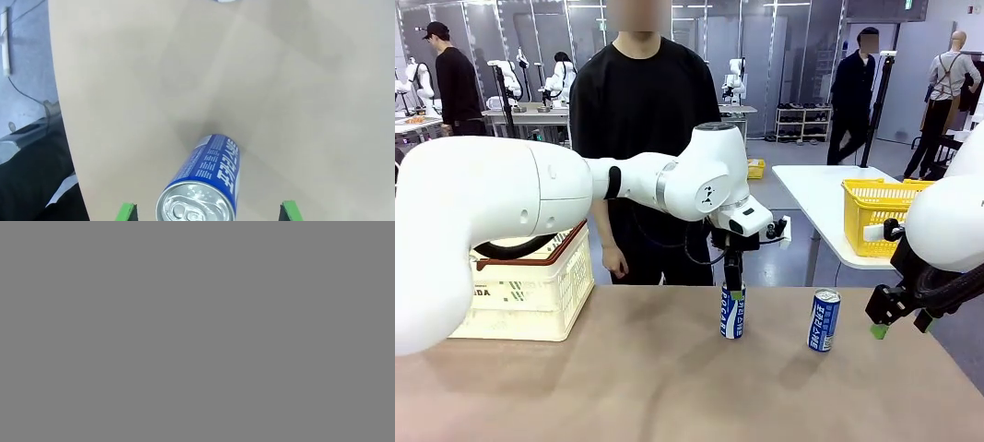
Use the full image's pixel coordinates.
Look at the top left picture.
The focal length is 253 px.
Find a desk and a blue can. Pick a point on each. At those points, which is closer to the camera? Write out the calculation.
Desk: pixel (301, 90), depth ~ 24.1 cm
Blue can: pixel (200, 195), depth ~ 15.3 cm
Compare the depths: 15.3 < 24.1
Closer to the camera: blue can
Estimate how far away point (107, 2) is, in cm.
26.5
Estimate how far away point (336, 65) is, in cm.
22.6
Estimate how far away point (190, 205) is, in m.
0.16
